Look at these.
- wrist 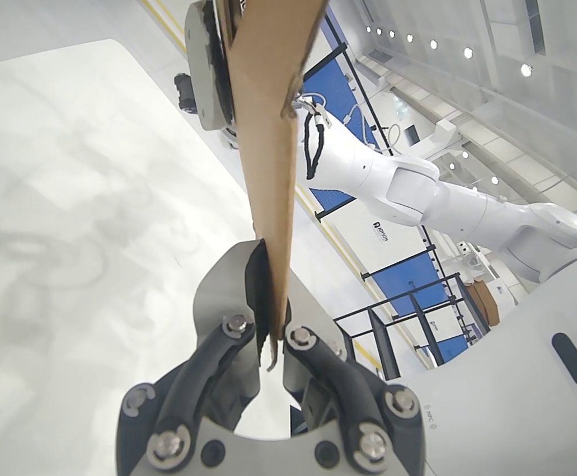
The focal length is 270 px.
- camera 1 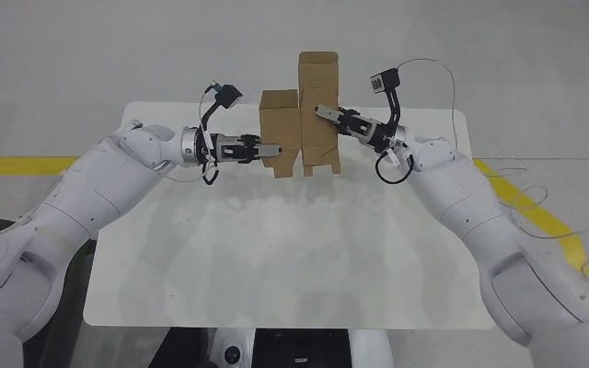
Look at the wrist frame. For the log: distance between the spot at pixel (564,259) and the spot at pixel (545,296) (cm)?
Approximately 11.7 centimetres
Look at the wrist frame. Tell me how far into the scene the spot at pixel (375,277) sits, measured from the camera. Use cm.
Approximately 402.0 centimetres
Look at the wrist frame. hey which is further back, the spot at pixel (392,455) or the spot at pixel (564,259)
The spot at pixel (564,259)
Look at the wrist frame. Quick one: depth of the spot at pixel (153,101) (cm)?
Approximately 50.2 centimetres
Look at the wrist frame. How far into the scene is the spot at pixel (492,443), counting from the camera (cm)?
Approximately 35.1 centimetres
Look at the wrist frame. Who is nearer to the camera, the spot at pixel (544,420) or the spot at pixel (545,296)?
The spot at pixel (544,420)
